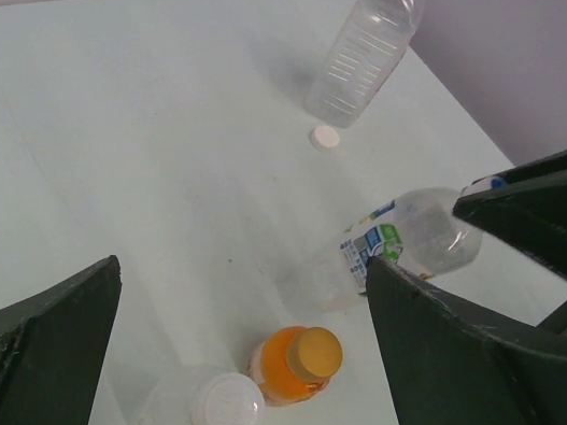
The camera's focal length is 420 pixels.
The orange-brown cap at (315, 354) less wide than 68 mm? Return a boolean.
true
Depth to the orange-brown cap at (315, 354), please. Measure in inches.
approx. 13.0 in
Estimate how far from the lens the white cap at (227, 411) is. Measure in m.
approx. 0.195 m
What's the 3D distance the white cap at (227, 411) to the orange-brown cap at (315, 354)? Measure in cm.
approx. 14.9 cm
